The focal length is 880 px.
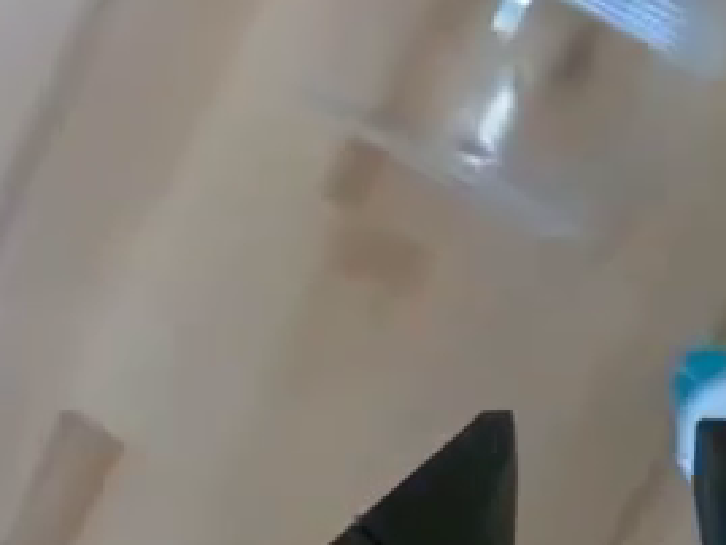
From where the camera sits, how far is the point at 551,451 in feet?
0.758

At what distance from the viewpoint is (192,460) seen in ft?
0.882

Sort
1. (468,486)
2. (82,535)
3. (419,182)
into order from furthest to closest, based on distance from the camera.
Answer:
(82,535) → (419,182) → (468,486)

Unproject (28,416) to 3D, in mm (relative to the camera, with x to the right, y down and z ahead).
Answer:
(-100, 45, 289)

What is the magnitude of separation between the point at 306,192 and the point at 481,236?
5.3 cm

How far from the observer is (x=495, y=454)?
92mm

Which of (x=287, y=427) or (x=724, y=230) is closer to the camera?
(x=724, y=230)

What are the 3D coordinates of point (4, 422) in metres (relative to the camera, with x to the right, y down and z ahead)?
(-0.108, 0.047, 0.292)

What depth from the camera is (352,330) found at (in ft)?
0.827

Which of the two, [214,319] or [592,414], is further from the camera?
[214,319]

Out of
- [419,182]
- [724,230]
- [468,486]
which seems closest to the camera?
[468,486]

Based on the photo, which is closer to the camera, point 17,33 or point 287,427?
point 287,427

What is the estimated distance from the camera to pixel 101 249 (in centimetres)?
28.1

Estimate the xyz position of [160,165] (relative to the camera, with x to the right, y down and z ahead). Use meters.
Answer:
(-0.058, -0.031, 0.274)

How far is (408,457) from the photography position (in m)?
0.245

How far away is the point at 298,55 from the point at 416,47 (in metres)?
0.035

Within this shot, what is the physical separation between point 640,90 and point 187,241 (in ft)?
0.452

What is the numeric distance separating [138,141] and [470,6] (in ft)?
0.350

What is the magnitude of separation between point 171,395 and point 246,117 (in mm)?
85

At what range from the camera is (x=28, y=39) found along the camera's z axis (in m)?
0.291

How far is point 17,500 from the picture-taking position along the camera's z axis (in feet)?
0.951

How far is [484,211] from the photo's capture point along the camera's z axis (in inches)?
9.43

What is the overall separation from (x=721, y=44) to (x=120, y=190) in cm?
17.9
